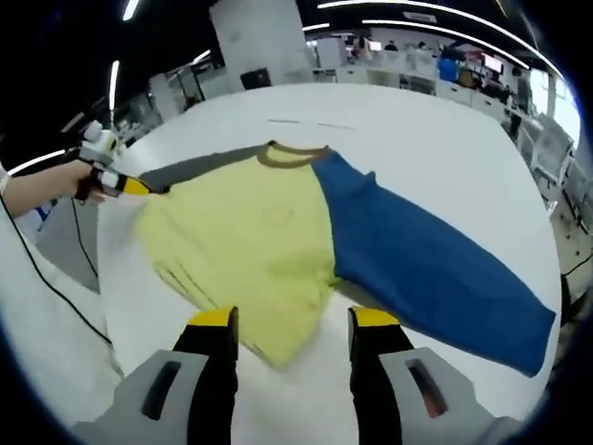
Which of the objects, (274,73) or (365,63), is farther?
(274,73)

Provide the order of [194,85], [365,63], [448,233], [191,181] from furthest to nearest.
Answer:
[194,85] → [365,63] → [191,181] → [448,233]

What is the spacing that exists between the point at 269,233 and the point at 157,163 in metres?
0.576

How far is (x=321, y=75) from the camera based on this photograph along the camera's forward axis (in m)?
2.093

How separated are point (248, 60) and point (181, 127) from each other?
2370 millimetres

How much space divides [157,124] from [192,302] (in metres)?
5.936

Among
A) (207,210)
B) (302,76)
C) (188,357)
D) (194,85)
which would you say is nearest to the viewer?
(188,357)

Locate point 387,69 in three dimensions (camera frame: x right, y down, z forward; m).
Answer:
(1.005, -1.641, 1.440)

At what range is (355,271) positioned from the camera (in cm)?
15.0

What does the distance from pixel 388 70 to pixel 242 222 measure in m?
2.298

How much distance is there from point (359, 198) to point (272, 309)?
0.151 metres

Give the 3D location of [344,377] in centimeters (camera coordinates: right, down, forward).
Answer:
(3.7, 11.3, 10.7)

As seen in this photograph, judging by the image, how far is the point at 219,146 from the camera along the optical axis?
0.442 metres

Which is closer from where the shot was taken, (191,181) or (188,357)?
(188,357)

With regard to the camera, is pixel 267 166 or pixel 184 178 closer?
pixel 267 166

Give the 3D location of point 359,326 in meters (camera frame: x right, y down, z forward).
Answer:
(0.032, 0.050, 0.081)

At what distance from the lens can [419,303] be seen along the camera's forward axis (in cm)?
12.7

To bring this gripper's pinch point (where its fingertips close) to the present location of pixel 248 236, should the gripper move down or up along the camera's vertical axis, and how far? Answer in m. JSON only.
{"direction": "up", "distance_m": 0.041}

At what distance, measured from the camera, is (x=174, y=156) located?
51.0 cm

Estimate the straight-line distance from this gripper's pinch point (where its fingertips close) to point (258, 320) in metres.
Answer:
0.054

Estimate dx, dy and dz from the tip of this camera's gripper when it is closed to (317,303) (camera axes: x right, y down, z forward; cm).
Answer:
(0.8, 1.1, 2.5)

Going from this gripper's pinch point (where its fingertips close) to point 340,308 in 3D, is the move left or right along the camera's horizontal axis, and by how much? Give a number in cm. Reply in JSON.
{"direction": "right", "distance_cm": 2.7}

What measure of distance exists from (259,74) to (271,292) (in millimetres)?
2919

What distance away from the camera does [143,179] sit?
1.493 ft

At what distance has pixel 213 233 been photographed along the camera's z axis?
224mm

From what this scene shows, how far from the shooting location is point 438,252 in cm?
15.1

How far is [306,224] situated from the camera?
207 mm
